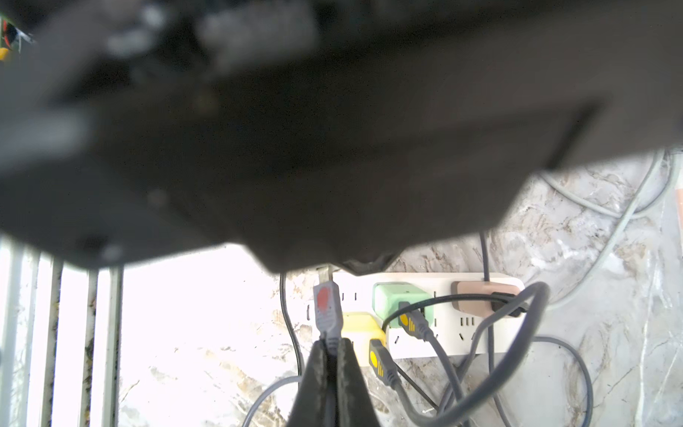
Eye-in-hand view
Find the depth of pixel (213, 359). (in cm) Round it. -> That's 24 cm.
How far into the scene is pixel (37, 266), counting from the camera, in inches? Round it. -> It's roughly 9 in from the lens.
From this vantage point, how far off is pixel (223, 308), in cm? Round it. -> The depth is 25 cm.
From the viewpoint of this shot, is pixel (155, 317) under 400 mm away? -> Yes
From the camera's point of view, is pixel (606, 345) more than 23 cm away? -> Yes
